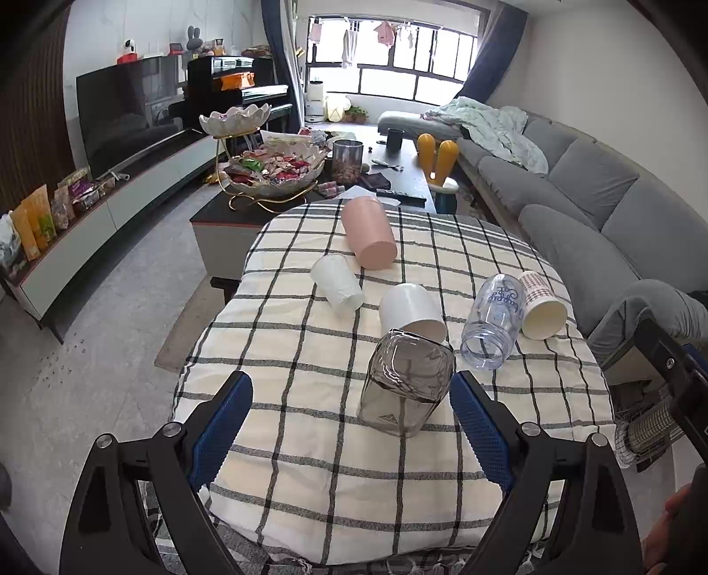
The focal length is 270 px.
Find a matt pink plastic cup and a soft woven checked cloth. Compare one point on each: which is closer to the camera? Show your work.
Matt pink plastic cup: at (370, 234), depth ≈ 37.3 cm
Soft woven checked cloth: at (315, 486), depth ≈ 19.8 cm
Depths: 19.8 < 37.3
Closer: soft woven checked cloth
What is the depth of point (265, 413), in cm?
24.3
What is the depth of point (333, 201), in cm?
55.2
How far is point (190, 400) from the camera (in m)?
0.238
